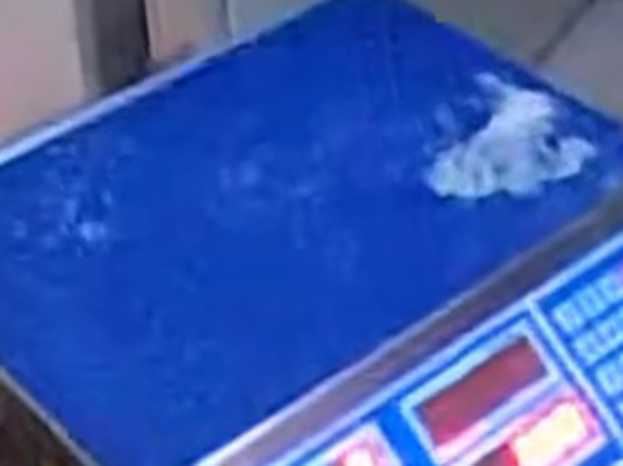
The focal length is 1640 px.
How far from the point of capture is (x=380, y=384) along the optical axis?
0.659 m

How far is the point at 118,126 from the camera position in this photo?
77.6cm

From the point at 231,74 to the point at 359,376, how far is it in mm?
194

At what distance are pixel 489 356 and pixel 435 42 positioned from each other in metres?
0.185

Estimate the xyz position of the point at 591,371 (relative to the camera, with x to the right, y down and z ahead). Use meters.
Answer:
(0.121, 0.060, 0.701)

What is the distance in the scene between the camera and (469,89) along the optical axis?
0.769 m

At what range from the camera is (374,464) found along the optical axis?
0.658 m

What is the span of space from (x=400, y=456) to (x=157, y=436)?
0.385 feet

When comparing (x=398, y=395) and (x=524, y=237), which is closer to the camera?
(x=398, y=395)

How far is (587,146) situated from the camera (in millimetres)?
748

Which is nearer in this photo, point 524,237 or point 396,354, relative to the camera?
point 396,354

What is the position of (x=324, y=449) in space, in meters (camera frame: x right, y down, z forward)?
(0.005, 0.086, 0.650)

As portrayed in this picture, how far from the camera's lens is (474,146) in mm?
743

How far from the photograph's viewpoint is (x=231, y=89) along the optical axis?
77.5 cm

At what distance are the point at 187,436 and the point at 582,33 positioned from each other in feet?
2.894

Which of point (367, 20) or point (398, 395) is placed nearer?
point (398, 395)

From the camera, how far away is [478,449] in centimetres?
67.2

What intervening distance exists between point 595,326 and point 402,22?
186 mm

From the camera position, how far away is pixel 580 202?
28.45 inches

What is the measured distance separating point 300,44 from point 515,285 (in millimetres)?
173

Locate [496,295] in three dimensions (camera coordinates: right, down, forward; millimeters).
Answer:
(78, 27, 687)
